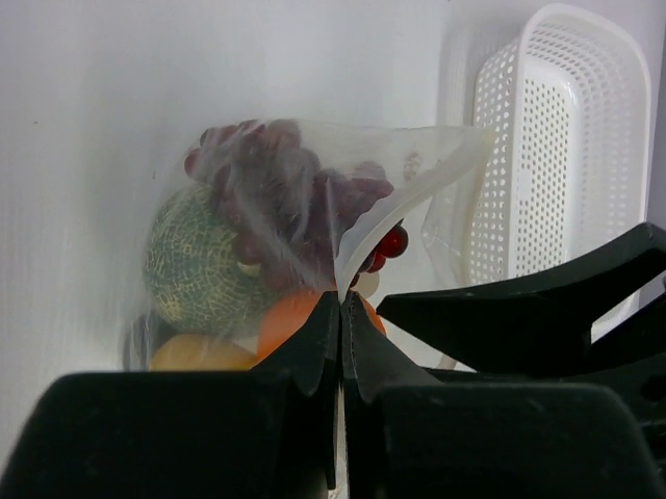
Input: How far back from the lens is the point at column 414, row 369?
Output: About 8.2 cm.
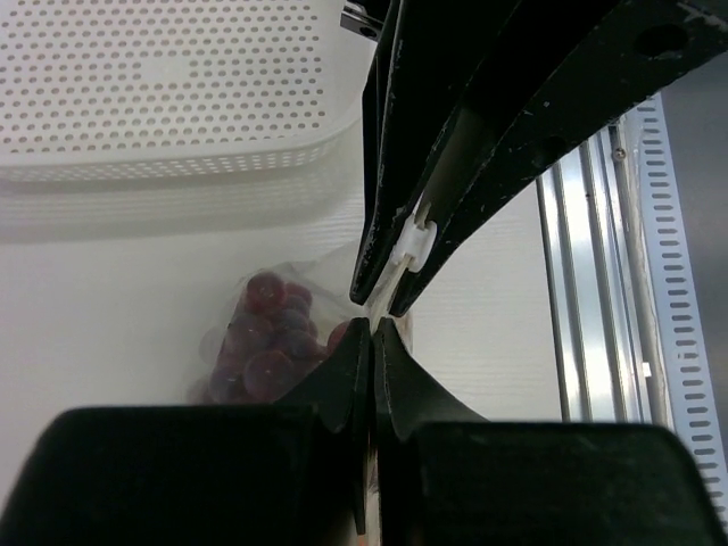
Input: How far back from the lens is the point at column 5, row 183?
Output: About 35.4 cm.
